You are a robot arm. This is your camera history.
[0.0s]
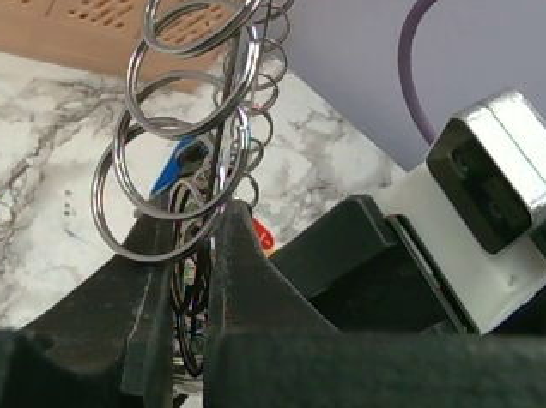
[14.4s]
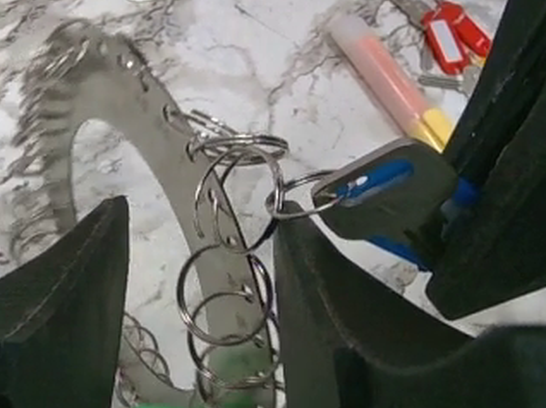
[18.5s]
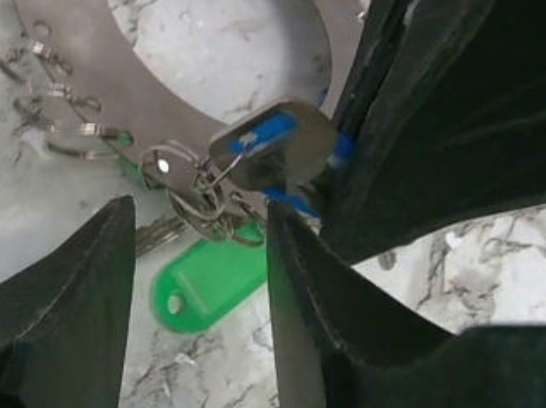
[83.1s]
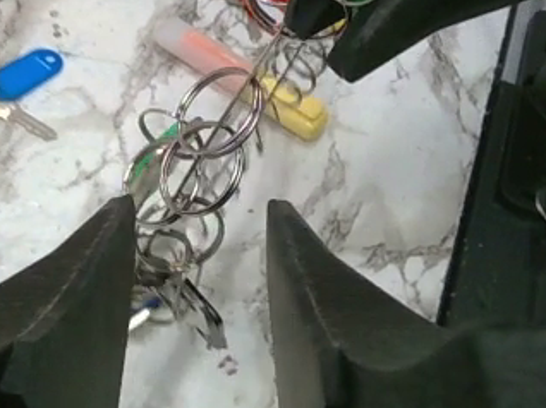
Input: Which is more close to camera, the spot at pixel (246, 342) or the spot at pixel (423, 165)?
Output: the spot at pixel (246, 342)
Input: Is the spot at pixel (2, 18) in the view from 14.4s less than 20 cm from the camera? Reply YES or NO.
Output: NO
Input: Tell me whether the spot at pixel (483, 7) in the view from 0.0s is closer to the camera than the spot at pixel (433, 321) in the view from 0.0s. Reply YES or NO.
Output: NO
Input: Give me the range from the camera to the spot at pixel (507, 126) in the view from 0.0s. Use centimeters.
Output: 20.8 cm
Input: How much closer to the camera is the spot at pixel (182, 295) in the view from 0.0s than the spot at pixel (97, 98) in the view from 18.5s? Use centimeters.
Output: 5.4 cm
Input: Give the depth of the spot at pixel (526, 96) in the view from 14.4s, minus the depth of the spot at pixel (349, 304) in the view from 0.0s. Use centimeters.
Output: -12.6 cm
